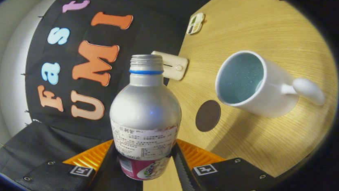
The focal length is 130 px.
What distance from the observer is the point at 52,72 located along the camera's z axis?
683 millimetres

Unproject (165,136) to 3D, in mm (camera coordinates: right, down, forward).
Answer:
(-2, 36, 99)

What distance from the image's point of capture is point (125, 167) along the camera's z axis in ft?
0.371

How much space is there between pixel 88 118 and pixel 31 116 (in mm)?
741

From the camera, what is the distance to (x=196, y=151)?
11.3 centimetres

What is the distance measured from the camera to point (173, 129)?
0.102 metres

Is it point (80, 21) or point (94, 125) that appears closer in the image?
point (80, 21)

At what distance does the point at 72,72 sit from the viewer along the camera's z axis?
0.725 metres

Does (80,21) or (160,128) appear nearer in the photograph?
(160,128)

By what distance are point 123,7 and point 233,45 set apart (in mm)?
692

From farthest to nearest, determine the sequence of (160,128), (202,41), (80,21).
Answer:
1. (80,21)
2. (202,41)
3. (160,128)

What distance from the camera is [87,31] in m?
0.618

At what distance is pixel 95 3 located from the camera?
0.533 meters

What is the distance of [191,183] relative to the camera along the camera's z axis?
0.066 meters

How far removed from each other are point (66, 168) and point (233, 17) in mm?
440

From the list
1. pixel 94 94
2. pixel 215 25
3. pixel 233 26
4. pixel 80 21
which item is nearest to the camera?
pixel 233 26

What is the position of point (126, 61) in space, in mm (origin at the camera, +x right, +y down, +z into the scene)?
(-257, -243, 772)

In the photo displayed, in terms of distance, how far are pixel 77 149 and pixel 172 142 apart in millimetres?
1204

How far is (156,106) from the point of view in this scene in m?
0.094

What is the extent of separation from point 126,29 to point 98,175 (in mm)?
816

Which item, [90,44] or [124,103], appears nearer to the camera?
[124,103]

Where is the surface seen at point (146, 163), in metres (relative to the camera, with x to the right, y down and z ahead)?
(-0.018, 0.070, 0.104)

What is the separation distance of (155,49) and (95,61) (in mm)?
388
